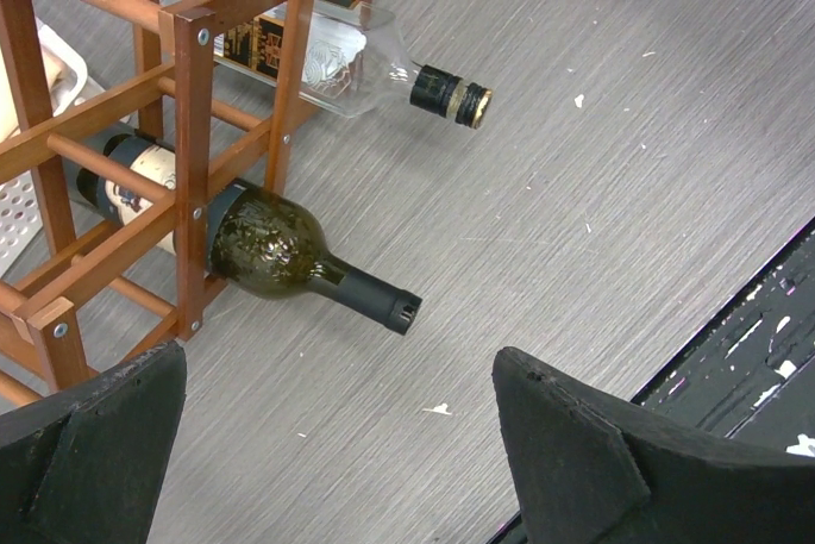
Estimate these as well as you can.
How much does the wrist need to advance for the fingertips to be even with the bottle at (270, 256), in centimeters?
approximately 16.3cm
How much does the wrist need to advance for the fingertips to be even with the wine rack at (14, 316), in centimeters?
approximately 5.8cm
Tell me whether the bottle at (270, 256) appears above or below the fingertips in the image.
above
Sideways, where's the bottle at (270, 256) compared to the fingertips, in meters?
left by 0.049m
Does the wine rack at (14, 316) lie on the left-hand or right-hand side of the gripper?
left
